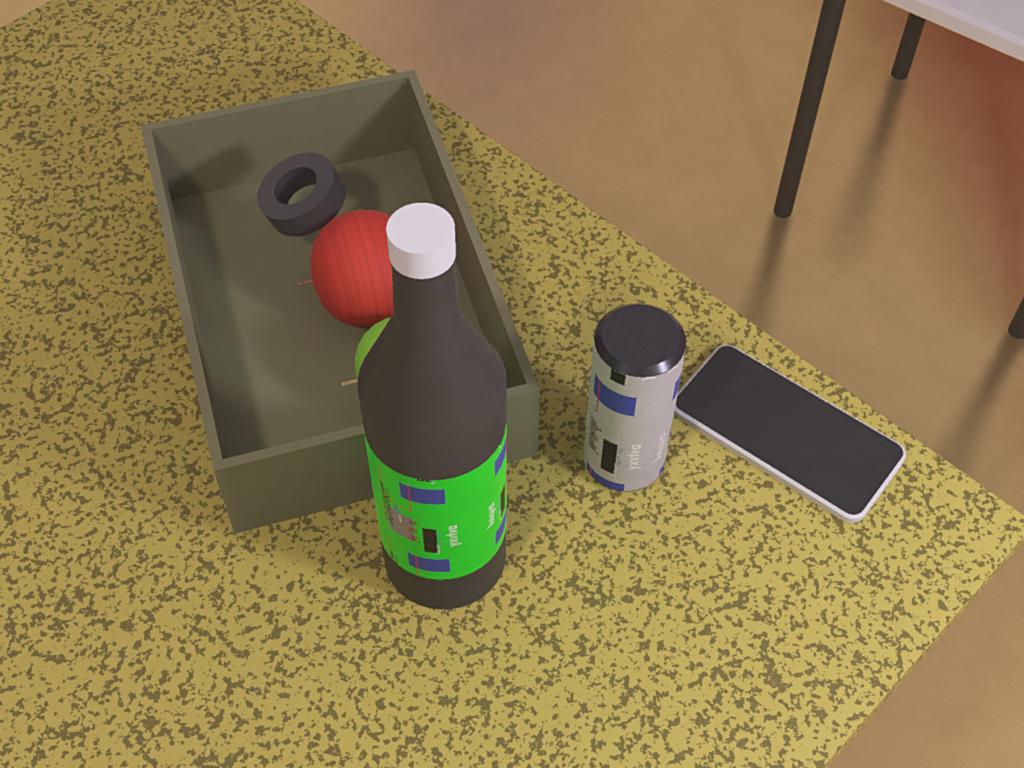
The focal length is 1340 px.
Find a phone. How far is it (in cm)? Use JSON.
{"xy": [789, 433], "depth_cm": 87.9}
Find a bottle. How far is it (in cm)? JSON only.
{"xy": [435, 425], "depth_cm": 65.7}
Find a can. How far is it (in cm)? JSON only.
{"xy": [632, 395], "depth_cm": 77.1}
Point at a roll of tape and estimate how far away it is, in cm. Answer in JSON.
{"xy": [309, 208], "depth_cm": 89.4}
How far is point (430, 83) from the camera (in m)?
2.179
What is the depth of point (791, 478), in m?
0.859
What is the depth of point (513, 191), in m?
1.016
